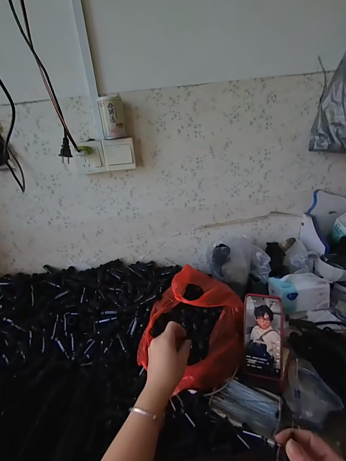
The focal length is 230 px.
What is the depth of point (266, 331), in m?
0.491
